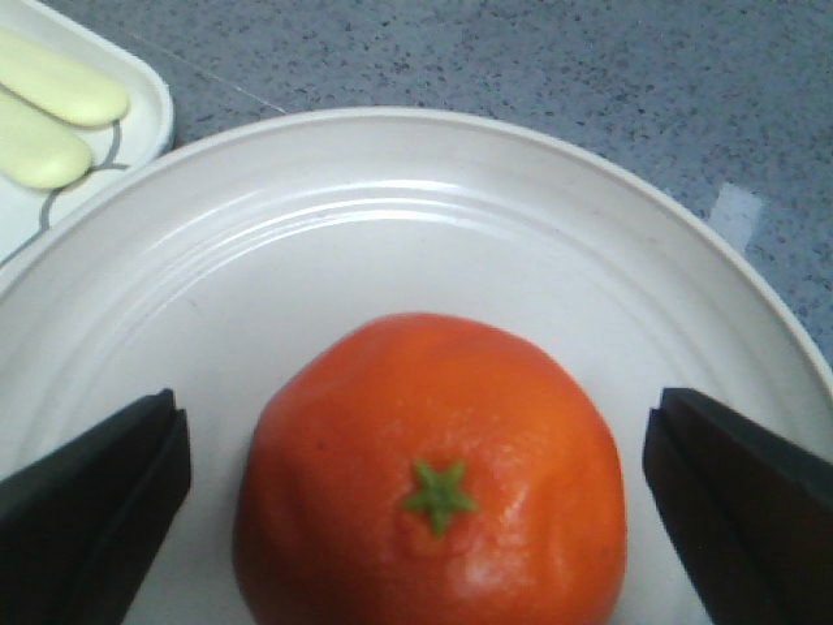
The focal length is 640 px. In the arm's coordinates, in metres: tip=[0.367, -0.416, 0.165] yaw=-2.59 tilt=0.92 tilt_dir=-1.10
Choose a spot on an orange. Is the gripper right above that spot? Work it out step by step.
Orange: pixel (432, 482)
Going straight down, the gripper lands at: (415, 468)
Offset right in the picture ≈ 0.000 m
Offset up in the picture ≈ -0.008 m
Picture right, in the arm's axes = (cos(yaw), sin(yaw)) = (cos(-2.59), sin(-2.59)) = (-0.852, -0.524)
Picture up, in the arm's axes = (-sin(yaw), cos(yaw)) = (0.524, -0.852)
Move = offset right × picture right + offset up × picture up = 0.000 × (-0.852, -0.524) + (-0.008) × (0.524, -0.852) = (-0.004, 0.007) m
Target = tip + move = (0.367, -0.416) + (-0.004, 0.007) = (0.363, -0.409) m
Length of the move = √((-0.004)² + 0.007²) = 0.008 m
Lined up (within 0.02 m)? 0.008 < 0.02, so yes
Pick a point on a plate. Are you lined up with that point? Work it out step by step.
Plate: pixel (210, 272)
Going straight down, the gripper lands at: (415, 468)
Offset right in the picture ≈ -0.050 m
Offset up in the picture ≈ 0.056 m
Picture right, in the arm's axes = (cos(yaw), sin(yaw)) = (cos(-2.59), sin(-2.59)) = (-0.852, -0.524)
Picture up, in the arm's axes = (-sin(yaw), cos(yaw)) = (0.524, -0.852)
Move = offset right × picture right + offset up × picture up = -0.050 × (-0.852, -0.524) + 0.056 × (0.524, -0.852) = (0.072, -0.022) m
Target = tip + move = (0.367, -0.416) + (0.072, -0.022) = (0.439, -0.438) m
Length of the move = √(0.072² + (-0.022)²) = 0.075 m
Lined up (within 0.02 m)? 0.075 ≥ 0.02, so no
